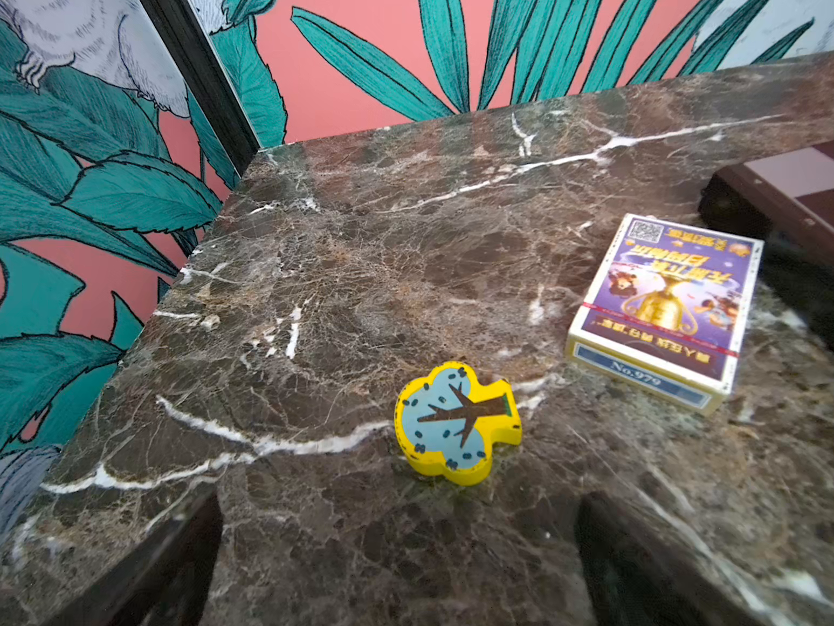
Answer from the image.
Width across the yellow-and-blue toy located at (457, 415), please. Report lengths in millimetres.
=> ~53 mm
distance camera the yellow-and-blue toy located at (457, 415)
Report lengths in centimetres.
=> ~16.1 cm
